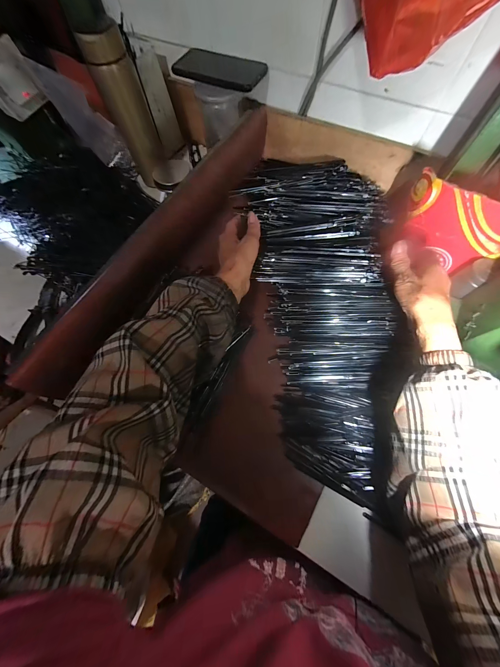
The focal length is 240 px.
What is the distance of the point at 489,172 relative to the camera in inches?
13.23

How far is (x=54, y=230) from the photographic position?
0.457 m

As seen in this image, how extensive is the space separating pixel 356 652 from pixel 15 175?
0.909m

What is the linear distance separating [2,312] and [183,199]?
391 mm

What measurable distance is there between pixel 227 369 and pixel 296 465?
0.548 ft

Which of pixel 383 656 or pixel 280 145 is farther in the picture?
pixel 280 145

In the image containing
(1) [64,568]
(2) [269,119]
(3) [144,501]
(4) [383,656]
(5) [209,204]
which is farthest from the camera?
(2) [269,119]

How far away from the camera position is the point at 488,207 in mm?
317

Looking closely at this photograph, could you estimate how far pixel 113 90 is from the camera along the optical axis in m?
0.398

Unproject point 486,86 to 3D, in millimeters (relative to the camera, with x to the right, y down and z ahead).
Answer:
(309, -322, 307)

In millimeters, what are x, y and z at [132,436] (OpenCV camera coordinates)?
(-100, 87, 200)

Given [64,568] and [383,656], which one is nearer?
[64,568]

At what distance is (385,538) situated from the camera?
286mm

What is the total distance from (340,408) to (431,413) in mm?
111

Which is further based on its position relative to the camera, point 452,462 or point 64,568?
point 452,462

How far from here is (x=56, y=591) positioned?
0.120 metres

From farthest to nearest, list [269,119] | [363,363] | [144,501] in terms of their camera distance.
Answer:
1. [269,119]
2. [363,363]
3. [144,501]

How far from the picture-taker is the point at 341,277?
370 mm

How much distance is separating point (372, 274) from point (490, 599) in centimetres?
34.1

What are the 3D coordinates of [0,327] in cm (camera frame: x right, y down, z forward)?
(-43.8, -1.1, 41.4)

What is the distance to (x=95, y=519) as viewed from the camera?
0.146m

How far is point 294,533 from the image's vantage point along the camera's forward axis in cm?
30.3

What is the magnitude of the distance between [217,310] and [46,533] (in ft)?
0.717
